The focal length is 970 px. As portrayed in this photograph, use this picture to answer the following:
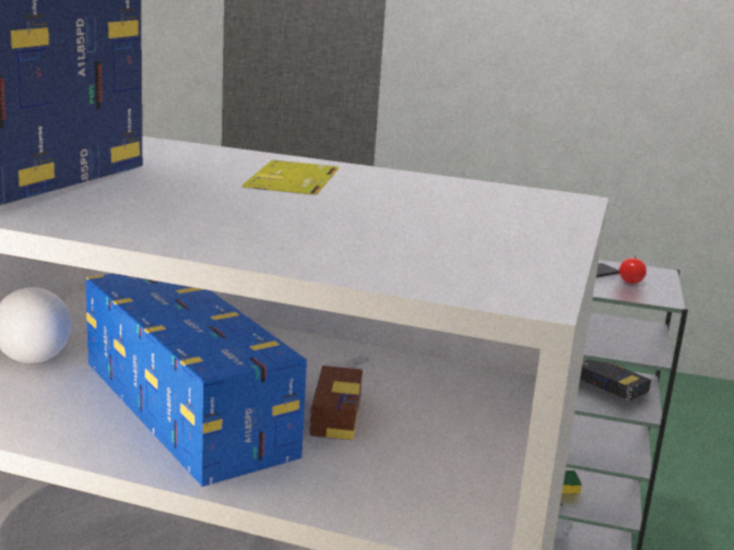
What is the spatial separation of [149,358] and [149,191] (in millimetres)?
113

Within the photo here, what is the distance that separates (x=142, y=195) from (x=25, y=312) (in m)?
0.14

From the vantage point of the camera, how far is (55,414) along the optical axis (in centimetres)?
65.5

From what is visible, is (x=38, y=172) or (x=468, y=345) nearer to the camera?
(x=38, y=172)

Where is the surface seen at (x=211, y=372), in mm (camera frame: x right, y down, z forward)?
(-92, 58, 572)

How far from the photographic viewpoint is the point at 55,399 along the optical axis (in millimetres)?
674

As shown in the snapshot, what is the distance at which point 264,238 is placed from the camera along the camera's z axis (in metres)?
0.57

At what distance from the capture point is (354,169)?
2.441 feet

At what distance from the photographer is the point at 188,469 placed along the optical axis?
1.960 ft

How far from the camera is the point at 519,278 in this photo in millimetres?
534

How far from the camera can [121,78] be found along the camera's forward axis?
67.0 centimetres

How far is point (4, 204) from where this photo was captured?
59.9 cm

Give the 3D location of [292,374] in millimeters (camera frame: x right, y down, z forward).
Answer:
(-46, 61, 597)

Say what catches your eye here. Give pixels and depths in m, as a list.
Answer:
- box (198, 374): 0.568 m
- ball (32, 325): 0.694 m
- card (292, 177): 0.706 m

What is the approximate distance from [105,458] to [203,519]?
8.0 cm

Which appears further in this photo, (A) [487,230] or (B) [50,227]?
(A) [487,230]

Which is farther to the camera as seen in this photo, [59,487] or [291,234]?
[59,487]

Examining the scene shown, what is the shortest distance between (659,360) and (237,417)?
6.528 feet
